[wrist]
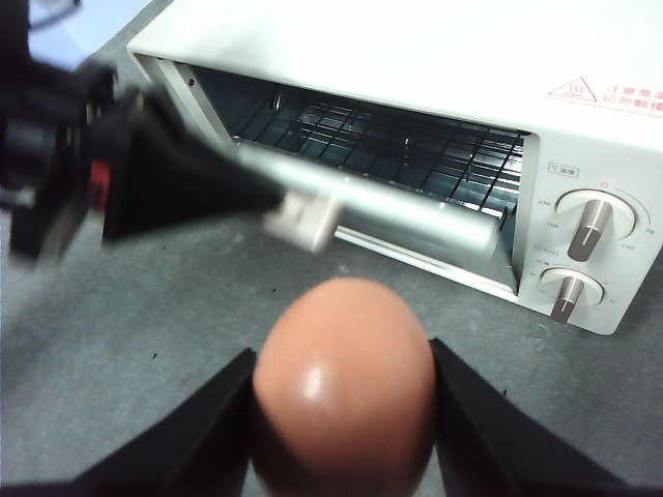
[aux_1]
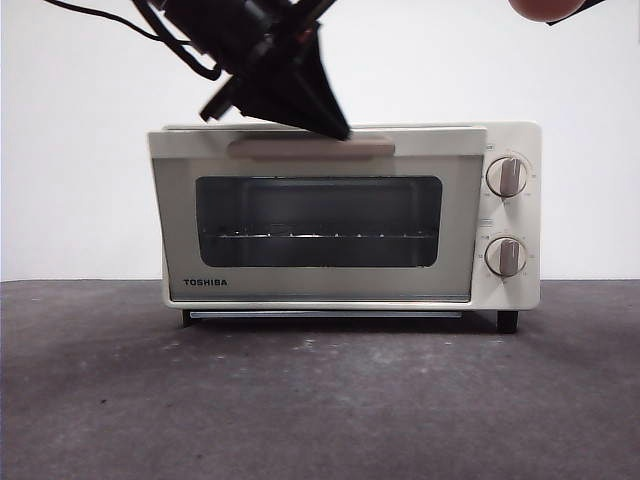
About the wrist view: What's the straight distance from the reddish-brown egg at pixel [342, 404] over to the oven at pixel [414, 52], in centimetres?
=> 21.7 centimetres
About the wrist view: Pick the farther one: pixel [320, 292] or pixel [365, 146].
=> pixel [365, 146]
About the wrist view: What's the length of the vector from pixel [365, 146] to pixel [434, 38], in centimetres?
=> 22.2 centimetres
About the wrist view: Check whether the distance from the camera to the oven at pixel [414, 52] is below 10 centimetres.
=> no
